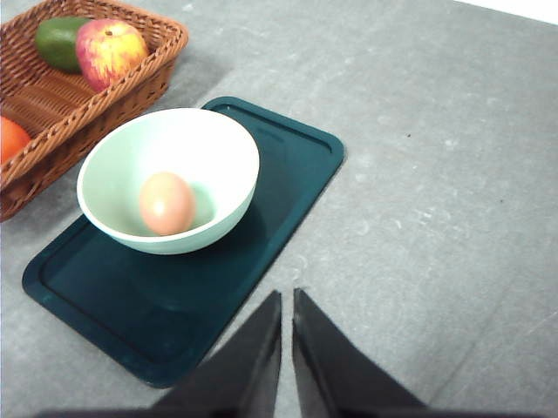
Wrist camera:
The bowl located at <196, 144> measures 12.7 centimetres across.
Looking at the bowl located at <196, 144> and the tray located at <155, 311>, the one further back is the bowl.
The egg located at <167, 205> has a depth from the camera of 29.3 centimetres.
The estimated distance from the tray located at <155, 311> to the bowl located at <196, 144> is 14.0 centimetres.
